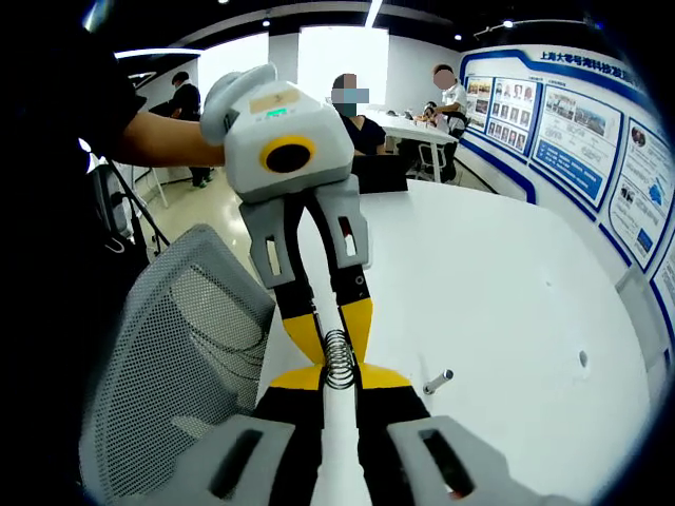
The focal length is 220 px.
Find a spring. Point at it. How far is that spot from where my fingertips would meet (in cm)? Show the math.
Where the fingertips would meet: at (348, 362), depth ~ 12.5 cm
Spring: at (341, 364), depth ~ 12.6 cm
Ahead = object depth - fingertip depth = 12.6 - 12.5 = 0.1 cm
Right of the fingertips ~ -0.4 cm
Down from the fingertips ~ 0.1 cm
Distance = sqrt(ahead**2 + right**2 + down**2) = sqrt(0.1**2 + (-0.4)**2 + 0.1**2) = 0.4 cm
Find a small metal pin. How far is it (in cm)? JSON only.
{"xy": [429, 387], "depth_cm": 22.2}
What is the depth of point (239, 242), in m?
1.71
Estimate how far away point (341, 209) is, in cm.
14.4
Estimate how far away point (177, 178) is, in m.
2.95
